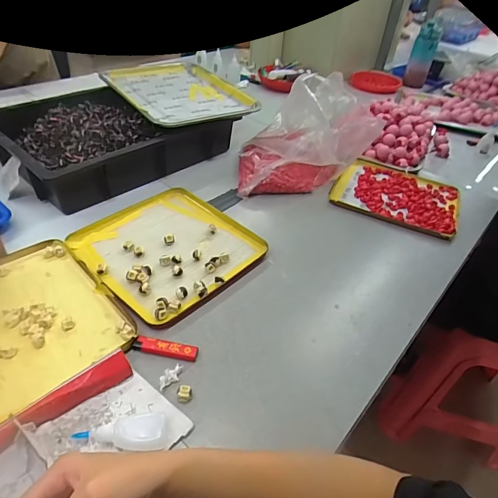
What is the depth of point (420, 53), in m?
1.261
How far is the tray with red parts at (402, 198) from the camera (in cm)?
76.7
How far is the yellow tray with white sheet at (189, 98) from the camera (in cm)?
87.5
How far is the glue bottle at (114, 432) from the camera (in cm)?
37.7
